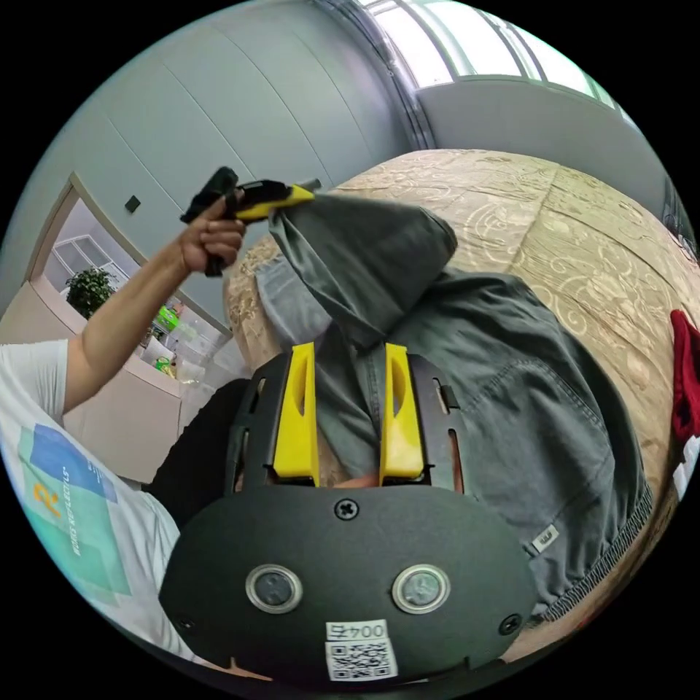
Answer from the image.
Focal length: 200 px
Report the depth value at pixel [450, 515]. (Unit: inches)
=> 1.6 in
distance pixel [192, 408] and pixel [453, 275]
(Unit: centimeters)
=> 244.0 cm
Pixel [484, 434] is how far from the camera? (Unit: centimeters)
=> 19.4 cm
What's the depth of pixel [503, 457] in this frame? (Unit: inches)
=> 6.8 in
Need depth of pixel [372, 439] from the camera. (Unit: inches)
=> 9.4 in
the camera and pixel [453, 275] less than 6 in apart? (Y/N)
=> N
